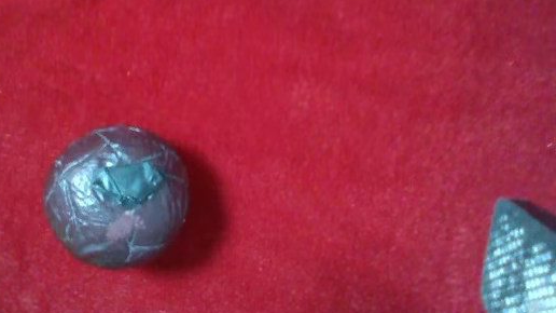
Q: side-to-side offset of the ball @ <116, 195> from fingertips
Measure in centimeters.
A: 4.0 centimeters to the left
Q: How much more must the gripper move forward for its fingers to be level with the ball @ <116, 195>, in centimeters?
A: 11.7 centimeters
